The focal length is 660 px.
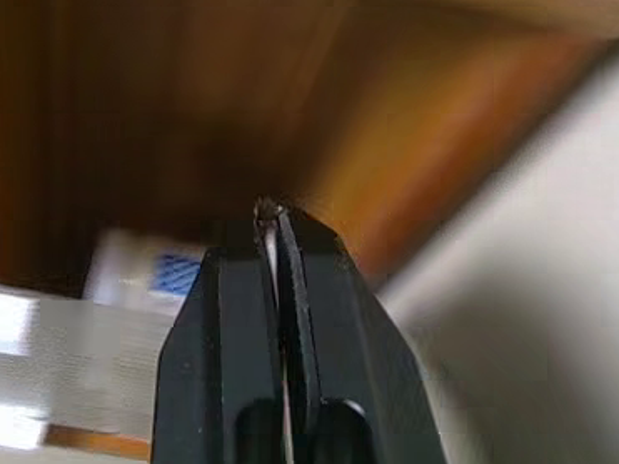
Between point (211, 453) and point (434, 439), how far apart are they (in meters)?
0.02

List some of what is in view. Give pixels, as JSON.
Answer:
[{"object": "blue label", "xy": [179, 274]}]

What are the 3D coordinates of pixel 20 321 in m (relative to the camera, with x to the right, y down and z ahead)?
(-0.130, 0.041, 0.285)

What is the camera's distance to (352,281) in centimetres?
8.7

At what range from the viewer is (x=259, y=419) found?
0.236 feet

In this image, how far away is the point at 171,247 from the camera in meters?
0.38

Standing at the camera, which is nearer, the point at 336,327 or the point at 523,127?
the point at 336,327

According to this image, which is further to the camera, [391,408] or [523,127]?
[523,127]

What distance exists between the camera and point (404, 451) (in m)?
0.07

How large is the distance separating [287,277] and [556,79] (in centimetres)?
12.3

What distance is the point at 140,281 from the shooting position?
36.1 cm

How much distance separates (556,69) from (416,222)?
7.7cm

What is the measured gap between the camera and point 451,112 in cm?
20.4

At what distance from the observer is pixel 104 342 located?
0.33 meters

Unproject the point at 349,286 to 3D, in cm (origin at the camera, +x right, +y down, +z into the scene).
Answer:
(0.5, 0.7, 8.6)

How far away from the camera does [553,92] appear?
0.610 ft

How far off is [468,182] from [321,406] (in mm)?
157

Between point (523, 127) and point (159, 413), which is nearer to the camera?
point (159, 413)
